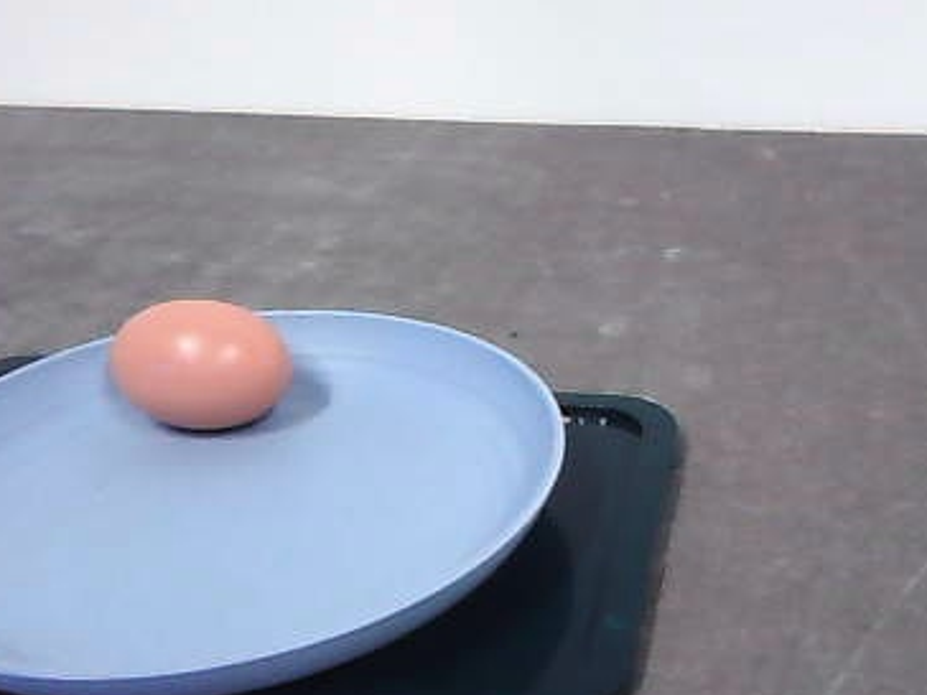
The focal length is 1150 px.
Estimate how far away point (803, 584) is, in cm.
33.2
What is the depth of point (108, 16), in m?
0.720
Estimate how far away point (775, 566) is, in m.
0.339
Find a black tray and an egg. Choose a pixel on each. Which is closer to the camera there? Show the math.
Black tray: at (536, 652), depth ≈ 30.1 cm
Egg: at (202, 365), depth ≈ 36.7 cm
Compare the depths: 30.1 < 36.7
Closer to the camera: black tray
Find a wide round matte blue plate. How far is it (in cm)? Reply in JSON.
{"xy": [64, 548], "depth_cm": 33.7}
